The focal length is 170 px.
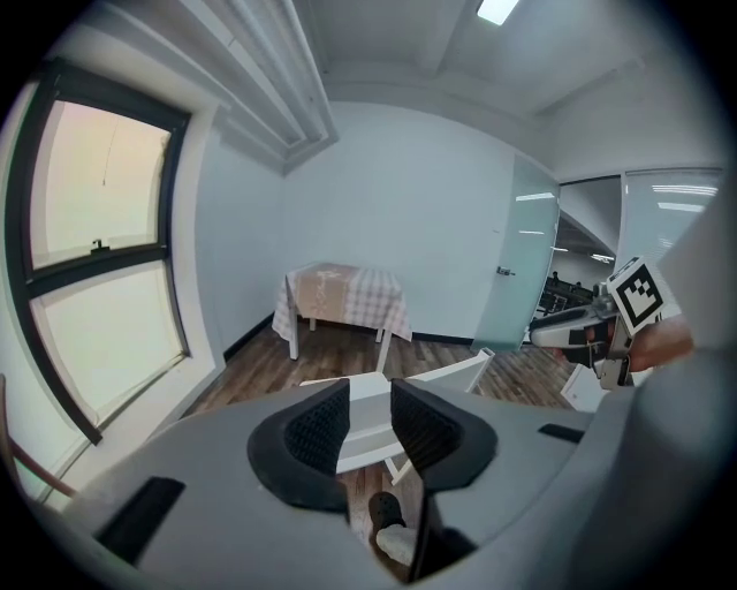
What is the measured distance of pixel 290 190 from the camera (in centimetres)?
150.6

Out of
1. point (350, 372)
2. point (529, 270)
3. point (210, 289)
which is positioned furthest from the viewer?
point (529, 270)

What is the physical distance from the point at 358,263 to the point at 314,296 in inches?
28.53

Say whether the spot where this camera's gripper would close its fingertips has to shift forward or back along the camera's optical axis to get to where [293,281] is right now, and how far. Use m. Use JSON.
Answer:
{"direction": "forward", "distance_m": 0.990}

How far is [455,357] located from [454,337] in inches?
12.81

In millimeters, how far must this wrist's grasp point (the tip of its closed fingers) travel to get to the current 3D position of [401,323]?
1040

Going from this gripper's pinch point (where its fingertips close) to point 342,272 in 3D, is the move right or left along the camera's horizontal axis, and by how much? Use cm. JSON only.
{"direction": "left", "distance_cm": 22.6}

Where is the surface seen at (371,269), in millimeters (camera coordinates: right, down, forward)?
(3, -261, 1686)

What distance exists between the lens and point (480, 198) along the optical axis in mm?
1504

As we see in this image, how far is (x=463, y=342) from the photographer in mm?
1986

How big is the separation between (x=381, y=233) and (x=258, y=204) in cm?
114.3

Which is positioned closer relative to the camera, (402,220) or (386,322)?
(386,322)

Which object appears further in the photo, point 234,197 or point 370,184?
point 370,184

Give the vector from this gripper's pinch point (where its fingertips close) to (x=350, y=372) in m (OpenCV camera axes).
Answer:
(-0.172, 0.566, 1.213)

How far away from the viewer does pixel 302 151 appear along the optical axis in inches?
54.58

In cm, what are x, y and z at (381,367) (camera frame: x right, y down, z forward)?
(8.4, 56.7, 132.1)

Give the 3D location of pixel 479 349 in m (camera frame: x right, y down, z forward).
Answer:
(1.334, 0.666, 1.891)

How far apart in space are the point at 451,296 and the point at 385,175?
4.685 feet

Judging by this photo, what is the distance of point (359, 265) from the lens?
172.3cm

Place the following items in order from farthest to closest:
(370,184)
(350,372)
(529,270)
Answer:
(529,270) → (370,184) → (350,372)

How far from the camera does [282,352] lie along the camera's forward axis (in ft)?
4.58

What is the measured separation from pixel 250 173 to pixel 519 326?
324.7 cm

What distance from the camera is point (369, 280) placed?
1201 millimetres

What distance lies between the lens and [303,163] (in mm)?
1424

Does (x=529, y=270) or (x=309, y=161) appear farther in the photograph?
(x=529, y=270)

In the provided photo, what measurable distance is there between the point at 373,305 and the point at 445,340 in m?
1.31

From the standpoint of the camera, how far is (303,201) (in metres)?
1.54
